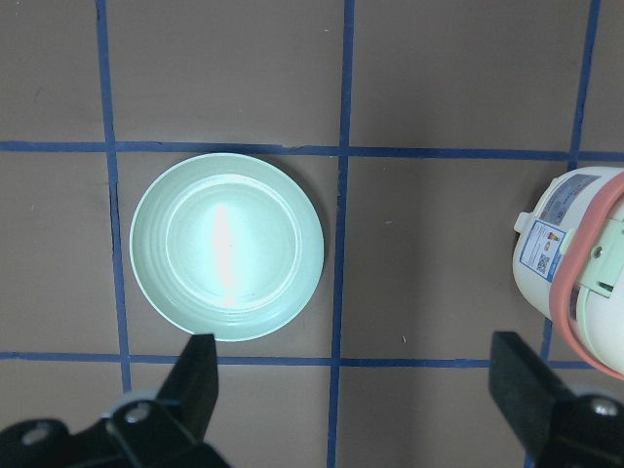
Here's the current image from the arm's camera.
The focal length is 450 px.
Prompt: How far is the surface at (227, 93) from me, looking through this camera? (in cm) Return JSON.
Response: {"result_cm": 46.4}

Prompt: What distance separates the surface at (255, 214) from the camera? (in cm) Return JSON.
Response: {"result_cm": 47.8}

Prompt: please estimate depth for the surface at (99, 130)
(in cm) Return JSON.
Response: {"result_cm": 46.8}

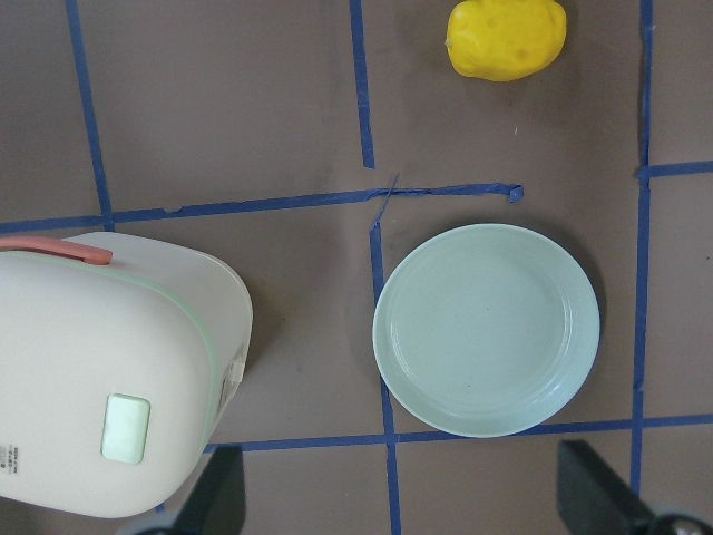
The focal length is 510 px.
Prompt: How far is the surface at (375, 464) from me, looking through this camera? (in cm) Return JSON.
Response: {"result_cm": 51.6}

Prompt: What distance separates the surface at (124, 32) from the camera? (in cm) Return JSON.
Response: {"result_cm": 44.1}

Prompt: please estimate depth for the surface at (28, 379)
(in cm) Return JSON.
Response: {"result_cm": 30.8}

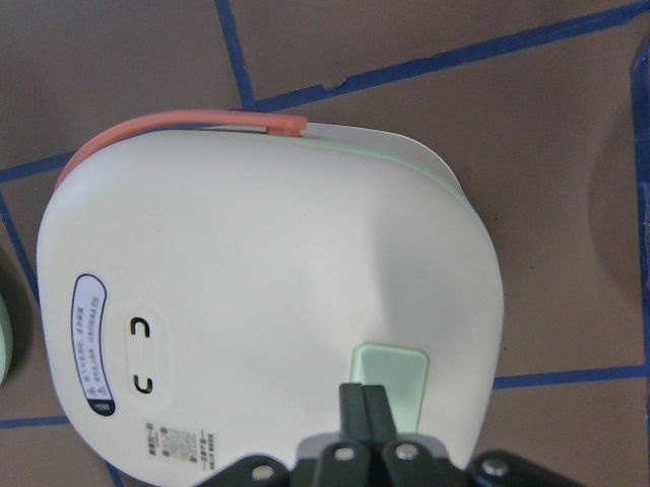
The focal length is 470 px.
Prompt: How far is the surface at (493, 31) from me, looking through this camera? (in cm) Return JSON.
Response: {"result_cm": 28.6}

Prompt: What distance separates the surface at (271, 461) from the camera? (in cm) Return JSON.
Response: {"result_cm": 10.7}

Prompt: please estimate depth for the surface at (575, 331)
(in cm) Return JSON.
Response: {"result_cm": 33.4}

